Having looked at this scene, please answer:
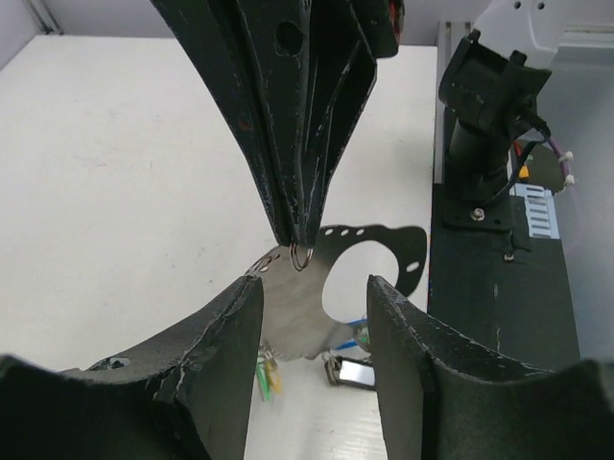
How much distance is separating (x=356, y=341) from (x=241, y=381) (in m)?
0.275

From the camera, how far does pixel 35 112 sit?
2.009 feet

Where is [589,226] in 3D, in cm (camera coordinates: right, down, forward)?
(29.4, -0.3, 42.1)

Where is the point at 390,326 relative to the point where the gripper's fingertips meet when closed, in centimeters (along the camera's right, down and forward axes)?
(1.7, 0.3, -5.2)

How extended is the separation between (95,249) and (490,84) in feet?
1.419

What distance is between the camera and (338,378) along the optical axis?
1.165 ft

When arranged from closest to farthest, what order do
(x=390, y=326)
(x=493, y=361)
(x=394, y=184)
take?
(x=493, y=361), (x=390, y=326), (x=394, y=184)

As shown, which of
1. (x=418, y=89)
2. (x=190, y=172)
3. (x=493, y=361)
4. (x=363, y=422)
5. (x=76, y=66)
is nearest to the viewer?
(x=493, y=361)

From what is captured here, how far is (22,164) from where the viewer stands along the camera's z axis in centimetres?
55.0

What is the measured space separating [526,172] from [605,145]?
0.365 feet

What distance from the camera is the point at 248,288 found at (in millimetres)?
126

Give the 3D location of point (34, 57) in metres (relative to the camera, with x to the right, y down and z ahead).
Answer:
(-0.459, -0.291, 0.705)

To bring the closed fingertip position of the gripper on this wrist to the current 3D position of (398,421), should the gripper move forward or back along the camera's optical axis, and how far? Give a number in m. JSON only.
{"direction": "back", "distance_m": 0.061}

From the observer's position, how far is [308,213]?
0.162 metres

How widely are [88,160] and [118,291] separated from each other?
211 mm

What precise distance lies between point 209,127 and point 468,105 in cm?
33.0

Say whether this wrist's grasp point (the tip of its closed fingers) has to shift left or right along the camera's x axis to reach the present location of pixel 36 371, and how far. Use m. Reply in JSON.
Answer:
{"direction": "left", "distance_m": 0.026}

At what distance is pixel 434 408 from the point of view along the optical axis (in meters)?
0.061

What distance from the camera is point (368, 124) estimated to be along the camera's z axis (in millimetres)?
539

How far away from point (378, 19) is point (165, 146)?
449 mm

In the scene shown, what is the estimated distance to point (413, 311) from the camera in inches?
4.13

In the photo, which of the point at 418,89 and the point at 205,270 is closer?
the point at 205,270

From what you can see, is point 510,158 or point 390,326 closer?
point 390,326

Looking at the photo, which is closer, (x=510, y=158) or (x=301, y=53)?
(x=301, y=53)

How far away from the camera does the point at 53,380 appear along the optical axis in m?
0.039

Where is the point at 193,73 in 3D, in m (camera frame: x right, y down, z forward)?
(-0.171, -0.236, 0.632)

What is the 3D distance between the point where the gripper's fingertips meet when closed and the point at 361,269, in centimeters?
26.9
